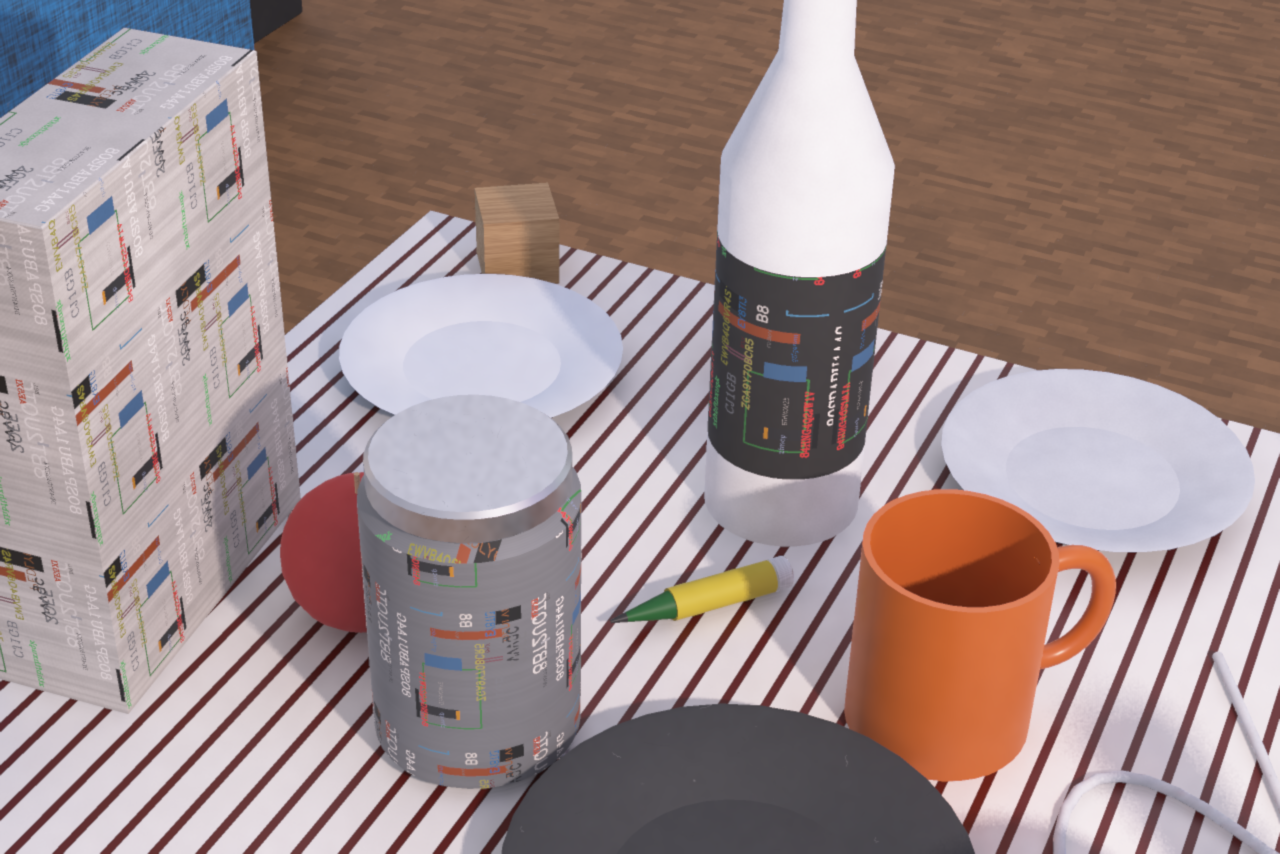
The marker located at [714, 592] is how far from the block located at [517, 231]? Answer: The distance is about 30.2cm.
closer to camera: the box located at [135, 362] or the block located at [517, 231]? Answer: It's the box.
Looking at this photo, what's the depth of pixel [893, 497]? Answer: The camera is 97.6cm from pixel [893, 497].
